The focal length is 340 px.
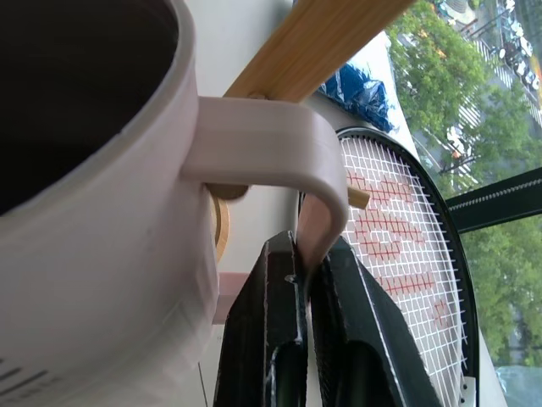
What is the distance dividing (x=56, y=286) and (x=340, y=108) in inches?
14.15

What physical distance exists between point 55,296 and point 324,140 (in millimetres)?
56

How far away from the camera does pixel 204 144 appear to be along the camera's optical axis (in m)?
0.062

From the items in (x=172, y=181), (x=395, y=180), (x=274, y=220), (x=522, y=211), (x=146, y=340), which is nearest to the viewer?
(x=172, y=181)

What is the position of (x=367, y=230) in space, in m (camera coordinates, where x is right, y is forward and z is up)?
(0.101, 0.333, -0.027)

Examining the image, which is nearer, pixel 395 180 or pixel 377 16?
pixel 377 16

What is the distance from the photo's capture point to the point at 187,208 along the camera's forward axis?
0.069 metres

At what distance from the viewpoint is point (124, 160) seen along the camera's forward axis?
5.0 centimetres

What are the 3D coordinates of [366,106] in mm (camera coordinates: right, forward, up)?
(107, 356, 104)

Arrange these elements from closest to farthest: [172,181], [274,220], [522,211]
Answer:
1. [172,181]
2. [274,220]
3. [522,211]

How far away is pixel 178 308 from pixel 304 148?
54mm

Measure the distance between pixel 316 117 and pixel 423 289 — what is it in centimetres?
33.6

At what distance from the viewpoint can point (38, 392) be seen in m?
0.070

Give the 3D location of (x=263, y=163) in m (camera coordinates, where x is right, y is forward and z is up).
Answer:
(0.000, 0.060, 0.007)

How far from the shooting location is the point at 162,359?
9.4cm

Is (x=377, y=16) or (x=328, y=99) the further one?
(x=328, y=99)

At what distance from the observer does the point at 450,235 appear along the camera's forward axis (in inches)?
15.15

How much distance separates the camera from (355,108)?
1.177 feet

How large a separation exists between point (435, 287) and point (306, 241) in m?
0.340

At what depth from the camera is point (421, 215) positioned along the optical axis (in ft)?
1.256

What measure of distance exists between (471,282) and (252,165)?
39.8 cm

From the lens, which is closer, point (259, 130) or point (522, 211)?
point (259, 130)

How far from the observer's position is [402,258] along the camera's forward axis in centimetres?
34.7
